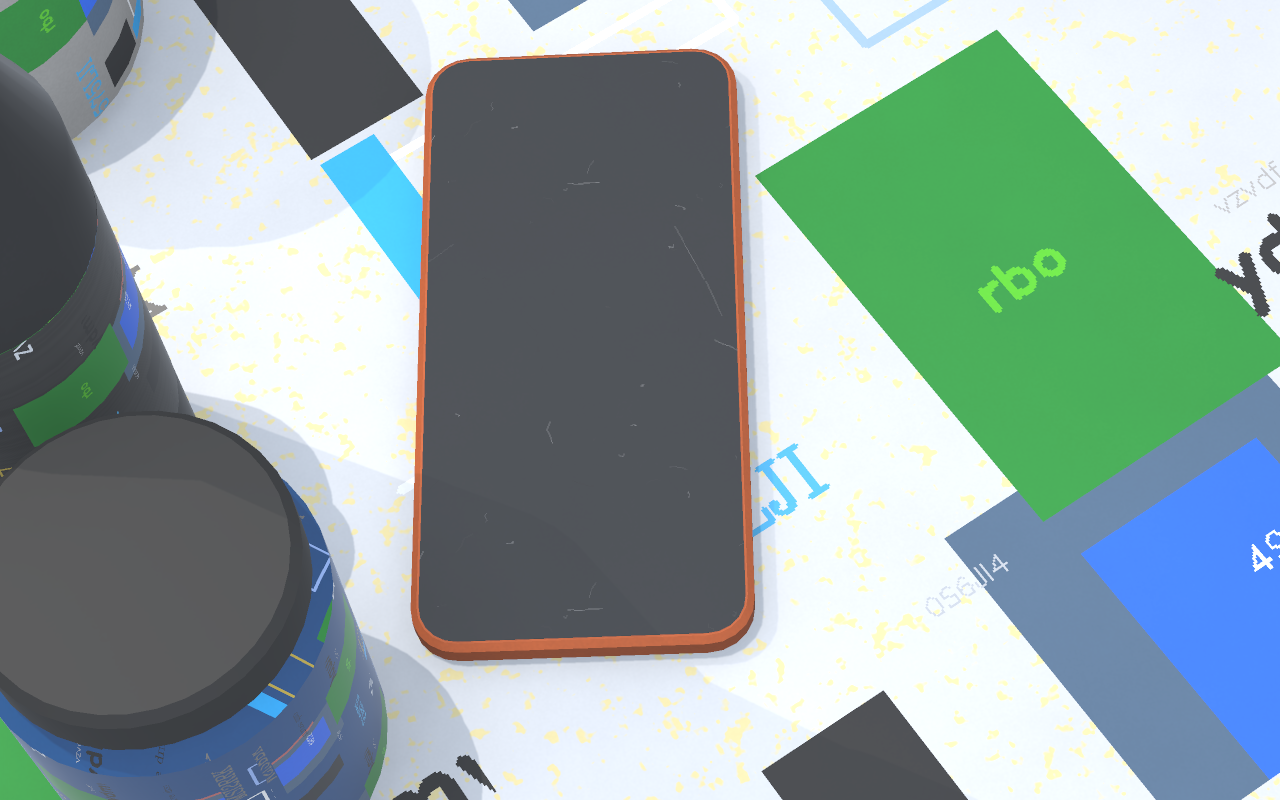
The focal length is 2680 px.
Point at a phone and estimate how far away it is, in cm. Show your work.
Position in the image: (582, 360)
Opposite edges: (418, 360), (745, 349)
Size in the image = √((745 − 418)² + (360 − 349)²) = 327 px
True size ≈ 7.6 cm
Depth = focal length × true size ÷ size in the image = 2680 × 7.6 ÷ 327 = 62.3 cm
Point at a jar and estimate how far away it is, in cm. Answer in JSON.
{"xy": [178, 622], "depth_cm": 49.7}
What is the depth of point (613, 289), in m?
0.63
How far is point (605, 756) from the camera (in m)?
0.59
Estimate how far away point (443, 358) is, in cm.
62.6
